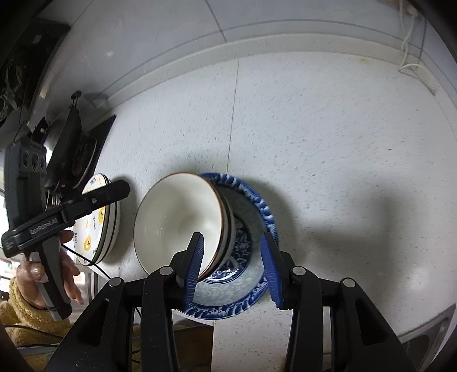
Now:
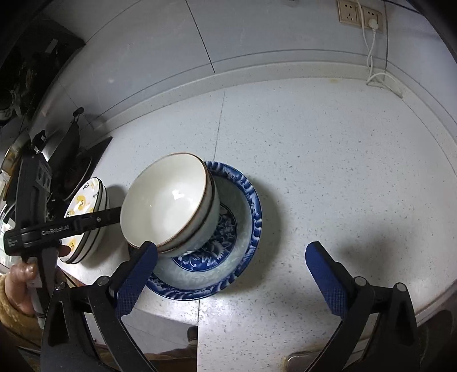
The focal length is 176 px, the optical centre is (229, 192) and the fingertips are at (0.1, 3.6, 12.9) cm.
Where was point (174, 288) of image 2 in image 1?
[194, 304]
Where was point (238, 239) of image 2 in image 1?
[253, 258]
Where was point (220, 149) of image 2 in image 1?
[235, 143]
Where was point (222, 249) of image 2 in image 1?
[237, 265]
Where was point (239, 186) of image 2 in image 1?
[256, 206]
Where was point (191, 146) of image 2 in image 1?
[202, 135]
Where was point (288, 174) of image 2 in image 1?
[310, 185]
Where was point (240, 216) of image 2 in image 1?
[255, 235]
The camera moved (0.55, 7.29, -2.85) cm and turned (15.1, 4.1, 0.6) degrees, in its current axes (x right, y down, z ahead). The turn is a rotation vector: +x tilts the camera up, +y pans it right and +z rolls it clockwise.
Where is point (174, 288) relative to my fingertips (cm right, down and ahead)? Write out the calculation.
In image 1: (194, 304)
Lens distortion: too large to triangulate
Estimated depth ≈ 15.1 cm
Right of the camera ≈ -5.4 cm
Down from the camera ≈ 9.6 cm
From the fingertips = (right, down, depth) - fingertips = (-5.4, 9.6, 15.1) - (0.1, 3.6, 12.9) = (-5.5, 6.0, 2.2) cm
If I closed now, would that point be between the fingertips? no
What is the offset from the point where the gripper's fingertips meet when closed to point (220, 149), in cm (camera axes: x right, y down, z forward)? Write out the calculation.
In image 1: (235, 143)
Lens distortion: small
Without the rotation = (235, 143) rotated by (-15.1, -4.1, -0.6) degrees = (222, 191)
Shift in y = 191 - 149 = 42 px
Pixels from centre = 191 - 192 = -1 px
Depth = (focal length × move down - pixels from centre × move ahead) / shift = (176 × 7.29 - (-1) × (-2.85)) / 42 = (1283.04 - 2.85) / 42 = 1280.19 / 42 = 30.5 cm
Right of the camera ≈ -1.5 cm
Down from the camera ≈ -7.6 cm
From the fingertips = (right, down, depth) - fingertips = (-1.5, -7.6, 30.5) - (0.1, 3.6, 12.9) = (-1.6, -11.2, 17.6) cm
If I closed now, would that point be between the fingertips? no
